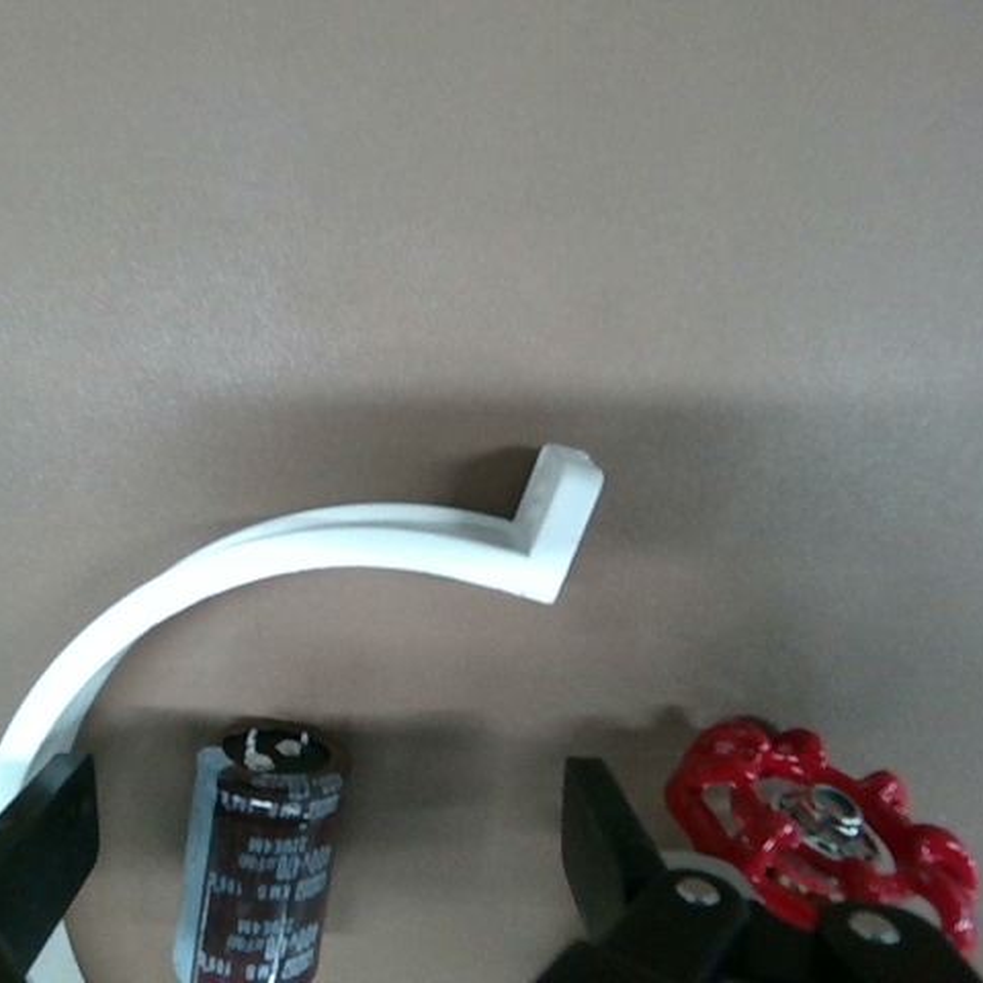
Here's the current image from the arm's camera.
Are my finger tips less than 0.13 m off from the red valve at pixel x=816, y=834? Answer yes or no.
Yes.
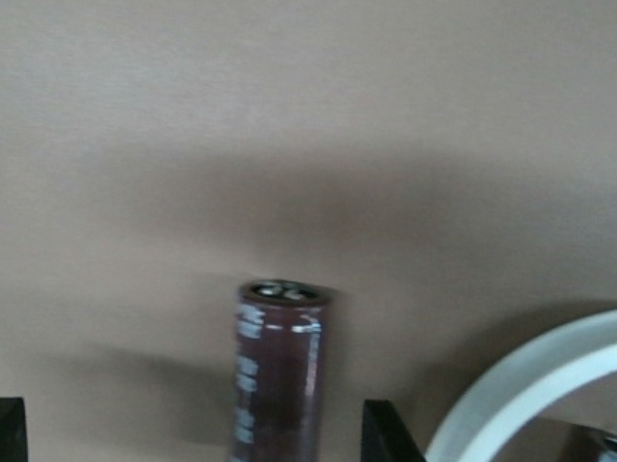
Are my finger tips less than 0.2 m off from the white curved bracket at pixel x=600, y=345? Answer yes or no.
Yes.
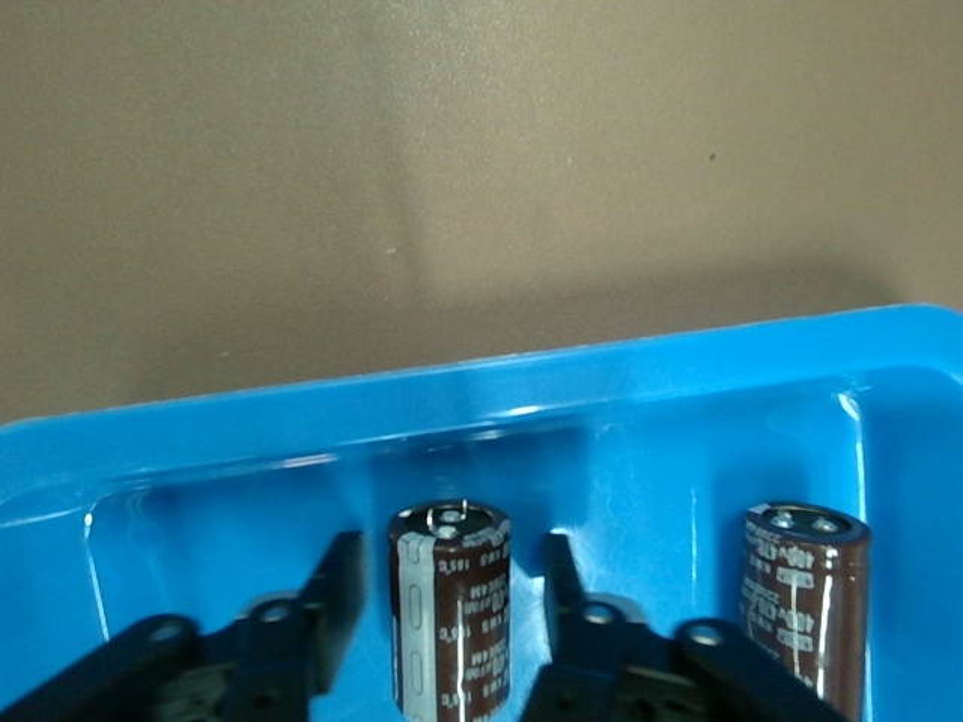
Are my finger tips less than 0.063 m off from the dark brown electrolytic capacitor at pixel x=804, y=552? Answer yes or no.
No.
